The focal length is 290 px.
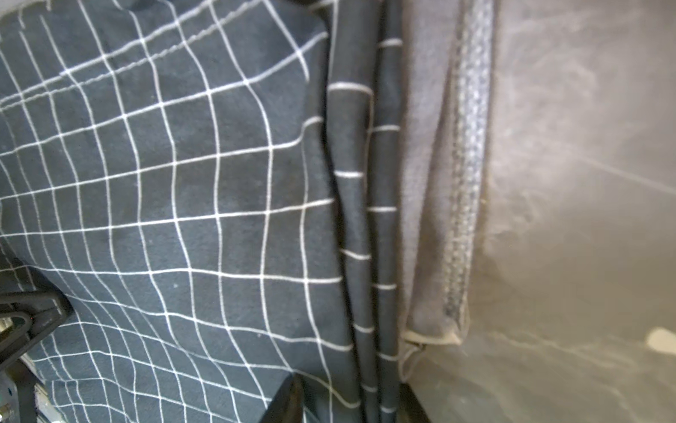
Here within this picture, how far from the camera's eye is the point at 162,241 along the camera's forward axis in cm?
10.1

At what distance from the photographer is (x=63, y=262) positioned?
129mm

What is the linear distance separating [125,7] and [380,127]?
0.277 ft

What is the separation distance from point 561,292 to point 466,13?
0.069 m

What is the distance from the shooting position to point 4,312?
13.5cm

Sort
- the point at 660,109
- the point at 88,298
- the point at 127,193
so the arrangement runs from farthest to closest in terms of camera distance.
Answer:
the point at 88,298 > the point at 127,193 > the point at 660,109

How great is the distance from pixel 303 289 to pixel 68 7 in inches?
4.45

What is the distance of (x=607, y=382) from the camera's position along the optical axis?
7.2 cm

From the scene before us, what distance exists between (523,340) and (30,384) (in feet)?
1.039

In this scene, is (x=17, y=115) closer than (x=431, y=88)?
No

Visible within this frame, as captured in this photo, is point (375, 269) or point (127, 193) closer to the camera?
point (375, 269)

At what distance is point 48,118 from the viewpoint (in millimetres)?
116

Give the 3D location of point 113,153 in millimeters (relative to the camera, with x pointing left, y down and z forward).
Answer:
(82, -20, 106)

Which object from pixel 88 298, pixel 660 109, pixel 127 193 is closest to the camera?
pixel 660 109

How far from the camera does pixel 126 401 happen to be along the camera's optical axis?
14.3 centimetres

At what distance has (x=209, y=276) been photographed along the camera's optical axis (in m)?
0.094

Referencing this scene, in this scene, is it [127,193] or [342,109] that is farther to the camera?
[127,193]

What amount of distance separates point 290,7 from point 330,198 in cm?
4.1

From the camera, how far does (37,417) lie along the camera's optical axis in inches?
8.41

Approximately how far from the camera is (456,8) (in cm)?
6.8

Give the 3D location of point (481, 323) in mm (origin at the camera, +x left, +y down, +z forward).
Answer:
(-42, 30, 82)

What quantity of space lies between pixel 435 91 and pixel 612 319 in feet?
0.223

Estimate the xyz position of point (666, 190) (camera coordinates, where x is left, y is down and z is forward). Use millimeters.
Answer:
(-73, -4, 64)
